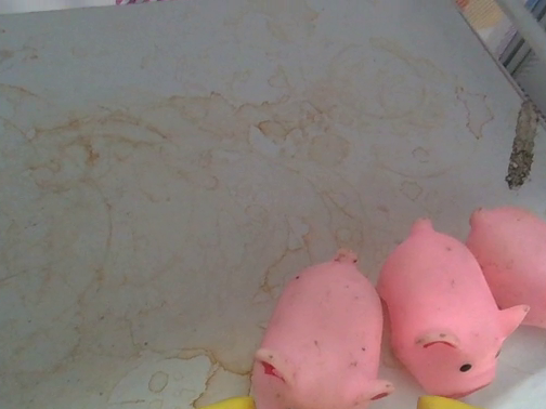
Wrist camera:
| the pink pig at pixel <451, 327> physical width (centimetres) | 4 |
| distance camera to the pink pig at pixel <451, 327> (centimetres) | 11 |
